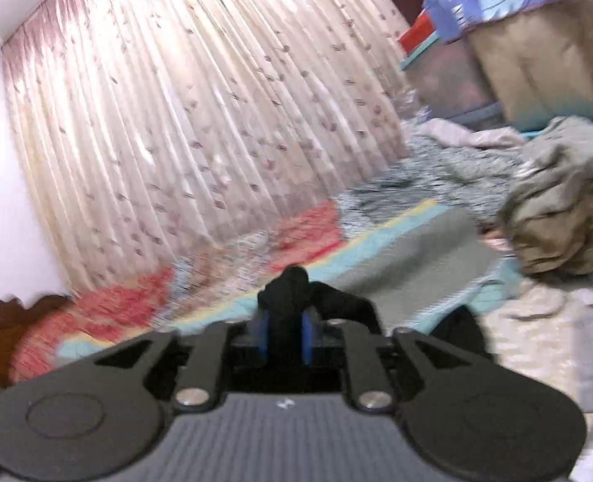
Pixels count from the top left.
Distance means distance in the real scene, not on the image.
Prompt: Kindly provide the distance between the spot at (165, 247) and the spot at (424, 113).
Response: ~1.52 m

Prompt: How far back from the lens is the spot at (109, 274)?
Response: ~1.60 m

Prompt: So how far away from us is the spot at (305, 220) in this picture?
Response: ~1.26 m

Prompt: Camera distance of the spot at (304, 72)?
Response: ~1.41 m

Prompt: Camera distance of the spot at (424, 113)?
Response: ~1.37 m

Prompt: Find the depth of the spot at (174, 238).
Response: ~1.56 m

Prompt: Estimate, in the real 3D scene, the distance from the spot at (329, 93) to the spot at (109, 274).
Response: ~1.59 m

